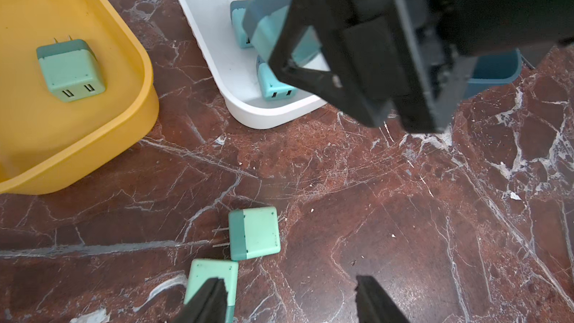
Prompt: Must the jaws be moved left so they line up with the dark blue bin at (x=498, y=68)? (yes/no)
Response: No

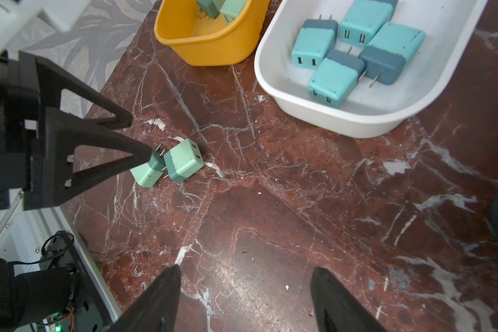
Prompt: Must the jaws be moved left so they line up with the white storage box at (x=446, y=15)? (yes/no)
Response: No

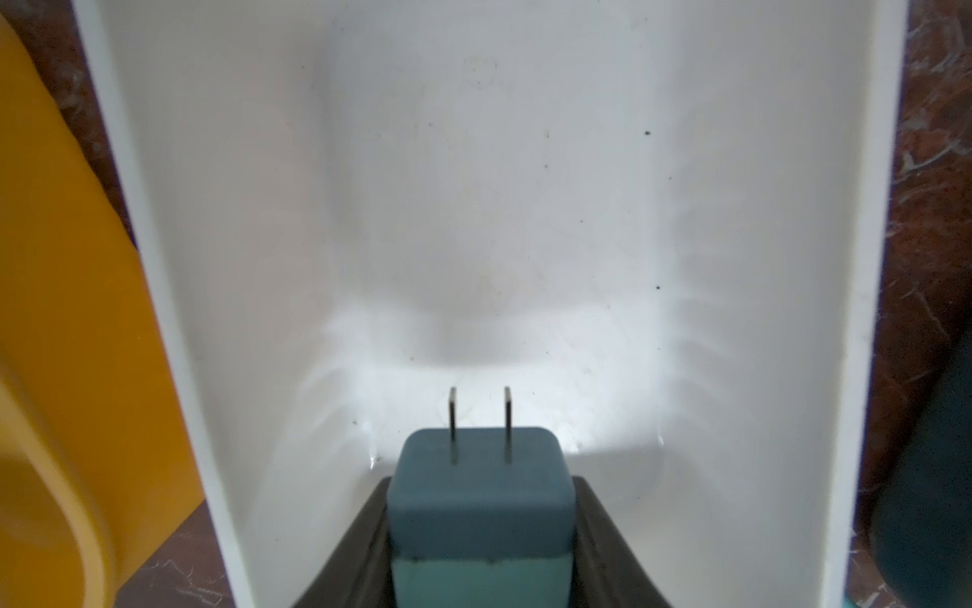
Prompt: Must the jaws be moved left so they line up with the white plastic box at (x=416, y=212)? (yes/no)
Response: Yes

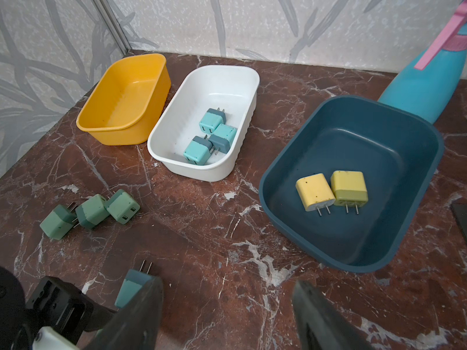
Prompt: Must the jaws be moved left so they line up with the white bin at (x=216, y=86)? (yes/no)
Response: Yes

